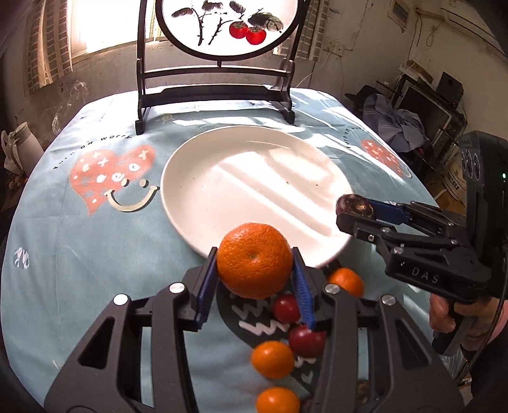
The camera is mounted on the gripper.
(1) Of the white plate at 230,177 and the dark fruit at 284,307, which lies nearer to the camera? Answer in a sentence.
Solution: Between the white plate at 230,177 and the dark fruit at 284,307, the lens is nearest to the dark fruit.
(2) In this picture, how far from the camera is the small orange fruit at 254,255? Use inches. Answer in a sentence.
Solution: The estimated depth of the small orange fruit at 254,255 from the camera is 3.8 inches.
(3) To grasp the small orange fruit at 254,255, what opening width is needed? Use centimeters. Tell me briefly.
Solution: The small orange fruit at 254,255 measures 4.1 centimeters across.
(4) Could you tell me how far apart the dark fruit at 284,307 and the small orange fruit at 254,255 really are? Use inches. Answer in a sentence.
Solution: The distance separating the dark fruit at 284,307 and the small orange fruit at 254,255 is roughly 3.8 inches.
